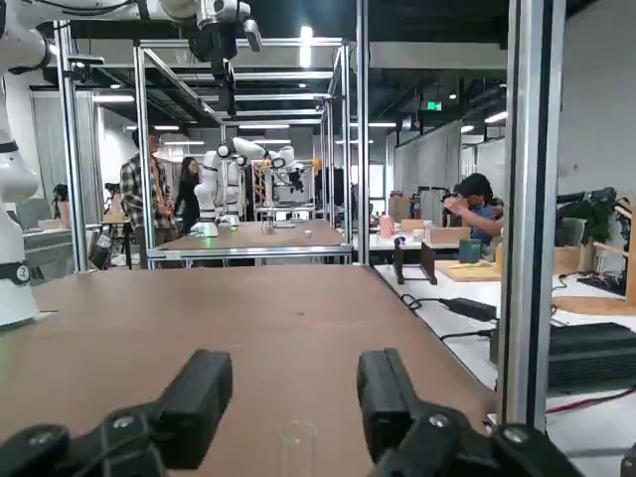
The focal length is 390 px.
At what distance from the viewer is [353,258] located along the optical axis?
2.354m

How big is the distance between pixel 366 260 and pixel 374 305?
2.352 ft

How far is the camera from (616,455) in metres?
0.432

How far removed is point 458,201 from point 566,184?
3268 mm

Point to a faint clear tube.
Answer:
(297, 452)

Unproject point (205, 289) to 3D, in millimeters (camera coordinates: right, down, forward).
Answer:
(-380, 155, 1259)

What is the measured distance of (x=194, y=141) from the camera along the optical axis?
5976 mm

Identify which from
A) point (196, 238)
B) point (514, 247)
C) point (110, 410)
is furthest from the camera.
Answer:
point (196, 238)

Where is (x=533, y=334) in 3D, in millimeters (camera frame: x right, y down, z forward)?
(238, 103, 428)

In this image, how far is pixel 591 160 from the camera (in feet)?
15.209

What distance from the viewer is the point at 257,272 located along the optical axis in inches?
59.58

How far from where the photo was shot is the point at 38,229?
435.8 centimetres

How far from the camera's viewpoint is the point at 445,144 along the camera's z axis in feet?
21.568

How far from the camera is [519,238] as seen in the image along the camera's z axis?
0.421 meters

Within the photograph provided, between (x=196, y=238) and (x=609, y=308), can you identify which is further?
(x=196, y=238)

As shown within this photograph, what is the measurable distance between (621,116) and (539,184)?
517.3 cm

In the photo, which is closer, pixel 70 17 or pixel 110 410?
pixel 110 410

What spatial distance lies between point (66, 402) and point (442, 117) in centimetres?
689.5
